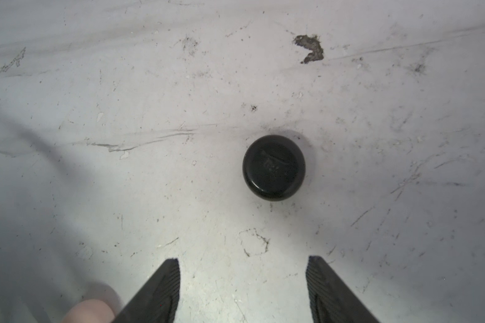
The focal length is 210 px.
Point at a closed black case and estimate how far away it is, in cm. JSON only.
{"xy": [274, 166], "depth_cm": 15.9}
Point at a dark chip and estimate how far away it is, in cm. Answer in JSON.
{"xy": [311, 45], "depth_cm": 19.2}
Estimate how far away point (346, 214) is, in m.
0.16
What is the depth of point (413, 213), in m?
0.15
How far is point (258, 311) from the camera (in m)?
0.16
